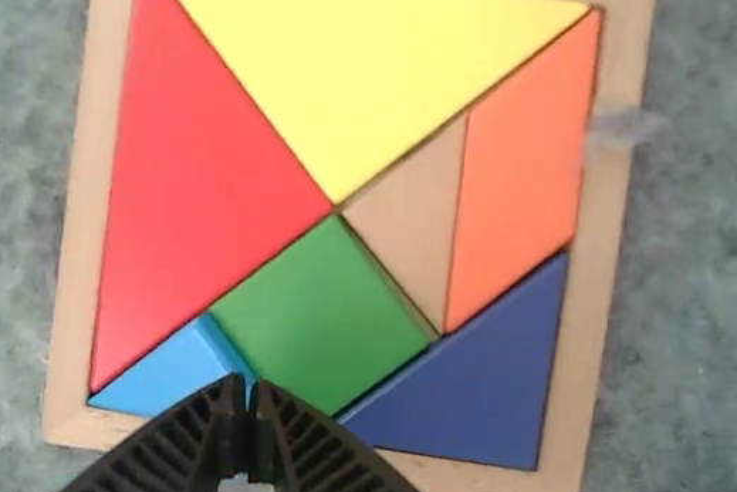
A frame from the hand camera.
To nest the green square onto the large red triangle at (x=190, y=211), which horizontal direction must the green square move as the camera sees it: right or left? left
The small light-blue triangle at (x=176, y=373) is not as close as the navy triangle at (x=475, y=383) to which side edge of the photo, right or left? right
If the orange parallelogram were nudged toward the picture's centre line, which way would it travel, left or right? left
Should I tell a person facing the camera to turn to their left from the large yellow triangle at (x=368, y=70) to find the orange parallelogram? yes
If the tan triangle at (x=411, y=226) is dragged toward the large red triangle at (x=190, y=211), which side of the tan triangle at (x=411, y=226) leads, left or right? left
